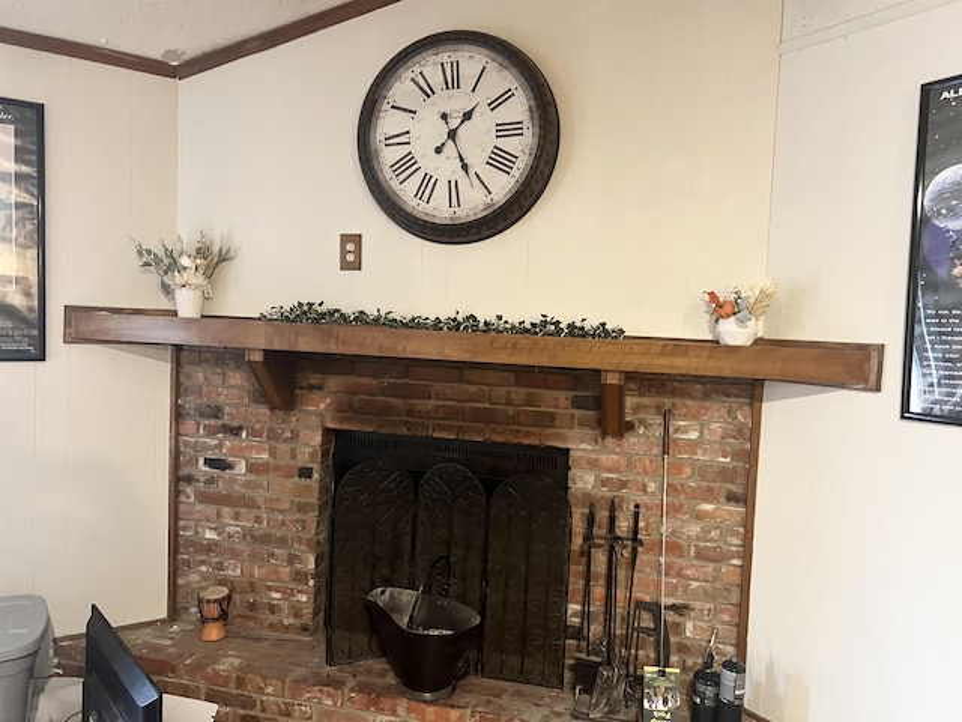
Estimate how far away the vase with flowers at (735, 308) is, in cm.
201.6
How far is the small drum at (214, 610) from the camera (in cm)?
260.5
